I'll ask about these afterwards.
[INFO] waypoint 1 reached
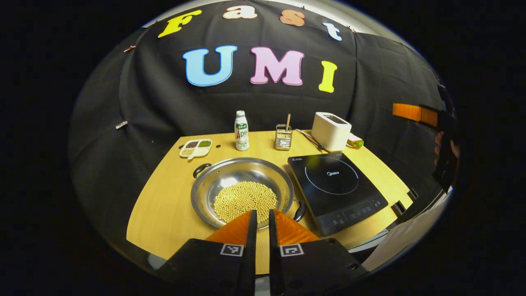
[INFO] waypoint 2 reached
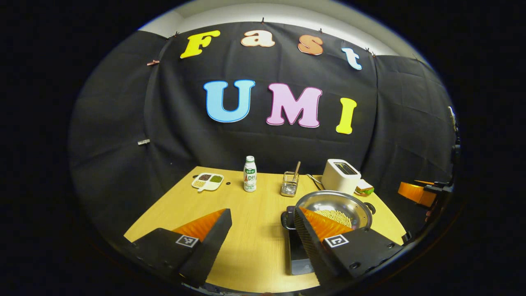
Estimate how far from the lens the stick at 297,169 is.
approx. 65.7 cm
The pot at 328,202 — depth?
approx. 42.3 cm
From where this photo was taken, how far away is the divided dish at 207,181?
approx. 67.2 cm
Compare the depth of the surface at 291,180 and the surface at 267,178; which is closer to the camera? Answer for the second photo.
the surface at 291,180
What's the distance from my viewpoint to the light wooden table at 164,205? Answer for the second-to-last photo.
approx. 31.0 cm
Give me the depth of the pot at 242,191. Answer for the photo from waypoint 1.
approx. 39.1 cm
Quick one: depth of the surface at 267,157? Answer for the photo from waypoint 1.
approx. 57.3 cm
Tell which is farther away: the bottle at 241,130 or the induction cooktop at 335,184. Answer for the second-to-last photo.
the bottle
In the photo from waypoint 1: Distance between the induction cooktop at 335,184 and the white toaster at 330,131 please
approx. 32.0 cm
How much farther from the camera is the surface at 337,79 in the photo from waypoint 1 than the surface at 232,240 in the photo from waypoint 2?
39.1 cm
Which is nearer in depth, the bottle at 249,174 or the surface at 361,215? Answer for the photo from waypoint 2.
the surface at 361,215
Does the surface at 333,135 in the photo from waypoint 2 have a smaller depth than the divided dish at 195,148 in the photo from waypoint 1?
no
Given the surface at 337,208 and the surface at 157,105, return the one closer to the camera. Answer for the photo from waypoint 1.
the surface at 337,208
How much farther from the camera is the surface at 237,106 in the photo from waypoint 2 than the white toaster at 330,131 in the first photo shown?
18.9 cm
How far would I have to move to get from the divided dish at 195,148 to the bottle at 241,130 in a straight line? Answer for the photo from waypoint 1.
approx. 26.4 cm
